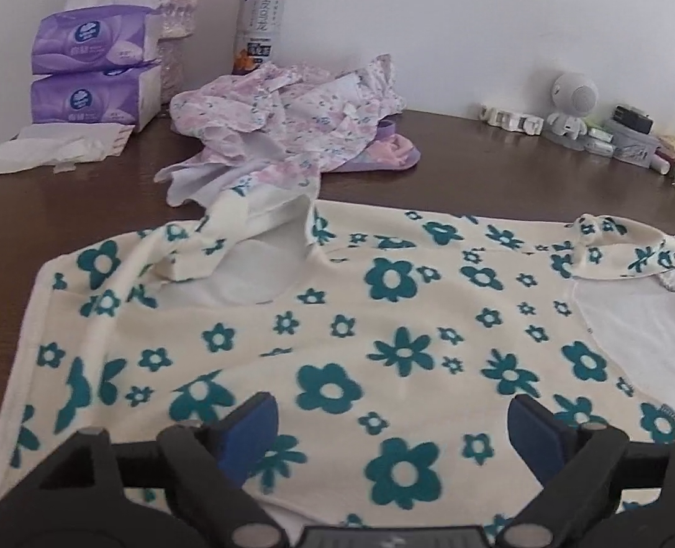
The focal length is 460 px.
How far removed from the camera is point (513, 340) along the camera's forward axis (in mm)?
238

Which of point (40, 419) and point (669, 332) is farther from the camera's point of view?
point (669, 332)

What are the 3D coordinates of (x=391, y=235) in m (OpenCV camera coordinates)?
(0.037, -0.027, 0.317)

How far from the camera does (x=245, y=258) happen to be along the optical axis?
27.1 centimetres

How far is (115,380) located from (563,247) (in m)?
0.32

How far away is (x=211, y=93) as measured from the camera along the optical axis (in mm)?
472

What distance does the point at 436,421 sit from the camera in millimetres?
186

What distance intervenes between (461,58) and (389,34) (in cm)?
12.8

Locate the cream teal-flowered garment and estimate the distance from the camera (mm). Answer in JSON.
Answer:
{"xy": [395, 328], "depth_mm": 235}

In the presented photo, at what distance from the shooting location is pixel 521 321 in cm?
25.3

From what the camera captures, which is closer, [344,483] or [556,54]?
[344,483]

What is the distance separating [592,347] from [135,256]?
25.5 cm

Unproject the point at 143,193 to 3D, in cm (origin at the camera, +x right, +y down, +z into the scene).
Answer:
(-15.6, -6.5, 34.3)

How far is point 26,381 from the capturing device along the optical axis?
0.542 feet

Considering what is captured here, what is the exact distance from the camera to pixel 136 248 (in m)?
0.21

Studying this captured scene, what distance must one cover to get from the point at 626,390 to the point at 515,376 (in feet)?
0.23

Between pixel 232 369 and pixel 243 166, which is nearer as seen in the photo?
pixel 232 369

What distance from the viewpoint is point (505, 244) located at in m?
0.33
